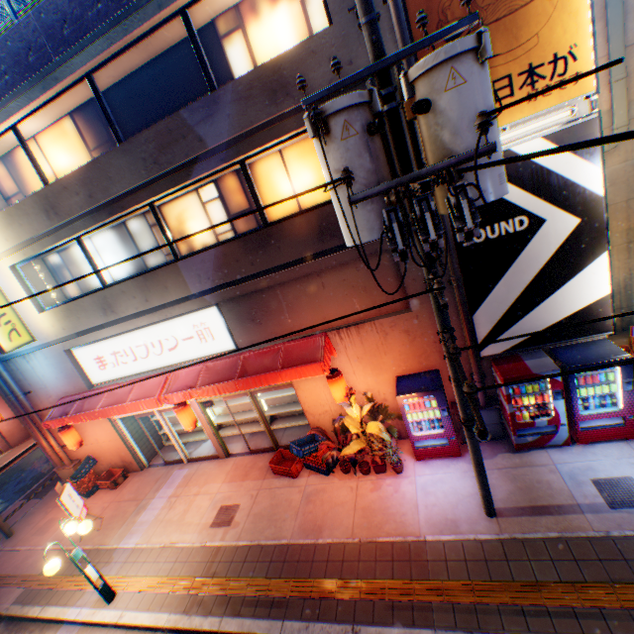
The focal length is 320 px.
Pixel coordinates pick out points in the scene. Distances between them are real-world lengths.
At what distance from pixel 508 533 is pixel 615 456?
9.70 ft

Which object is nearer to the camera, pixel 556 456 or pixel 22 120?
pixel 556 456

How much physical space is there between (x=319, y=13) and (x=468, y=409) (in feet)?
28.2

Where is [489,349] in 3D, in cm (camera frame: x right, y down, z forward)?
(407, 76, 746)

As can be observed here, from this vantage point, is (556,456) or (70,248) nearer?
(556,456)

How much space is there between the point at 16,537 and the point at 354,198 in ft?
53.3

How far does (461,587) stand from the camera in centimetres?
550

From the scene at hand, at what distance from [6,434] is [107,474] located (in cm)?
1270

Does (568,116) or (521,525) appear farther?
(521,525)

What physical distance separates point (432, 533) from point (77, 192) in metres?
11.8

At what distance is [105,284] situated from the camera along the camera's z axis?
9.56 meters

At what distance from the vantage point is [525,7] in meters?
5.20

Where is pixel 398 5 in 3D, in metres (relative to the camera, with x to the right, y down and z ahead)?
(1.39, -5.31, 5.40)

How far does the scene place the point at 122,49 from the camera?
703cm

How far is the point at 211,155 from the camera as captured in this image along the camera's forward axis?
7316 millimetres

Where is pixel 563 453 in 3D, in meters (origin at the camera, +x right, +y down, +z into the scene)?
(5.52, 3.06, 7.11)

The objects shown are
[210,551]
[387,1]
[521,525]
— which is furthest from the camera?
[210,551]

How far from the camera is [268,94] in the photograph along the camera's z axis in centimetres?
662

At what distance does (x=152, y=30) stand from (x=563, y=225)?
31.0 ft

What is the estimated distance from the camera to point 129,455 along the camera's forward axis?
12109 mm

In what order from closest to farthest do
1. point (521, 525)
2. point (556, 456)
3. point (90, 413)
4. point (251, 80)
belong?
point (521, 525)
point (251, 80)
point (556, 456)
point (90, 413)

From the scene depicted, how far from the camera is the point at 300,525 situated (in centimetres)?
771

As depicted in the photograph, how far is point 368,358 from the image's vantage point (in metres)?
8.43
